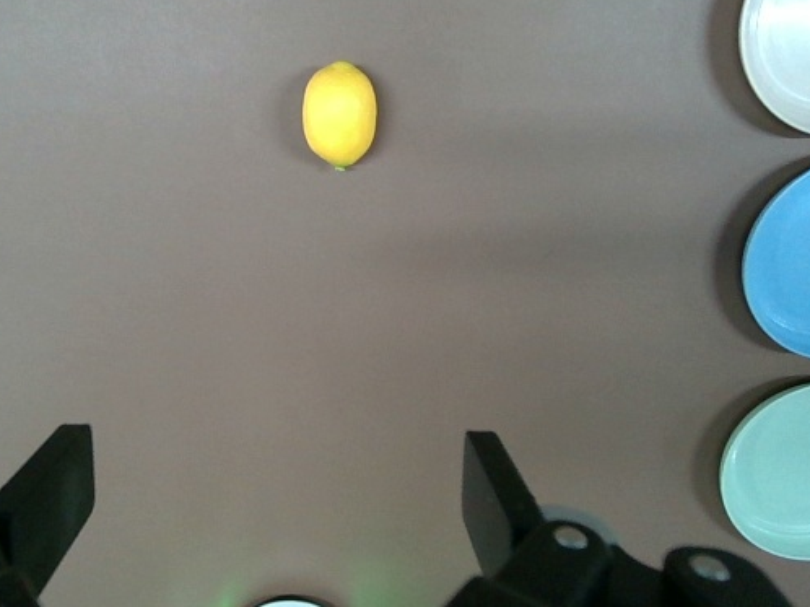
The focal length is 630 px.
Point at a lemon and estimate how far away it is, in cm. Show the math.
Position in the image: (340, 95)
Edges: (339, 62), (339, 170)
Apparent size = 170 − 62 = 108 px
Physical size ≈ 8.9 cm
Depth = focal length × physical size ÷ apparent size = 630 × 8.9 ÷ 108 = 51.9 cm
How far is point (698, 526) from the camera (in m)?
0.655
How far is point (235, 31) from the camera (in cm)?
55.5
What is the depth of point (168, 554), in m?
0.676
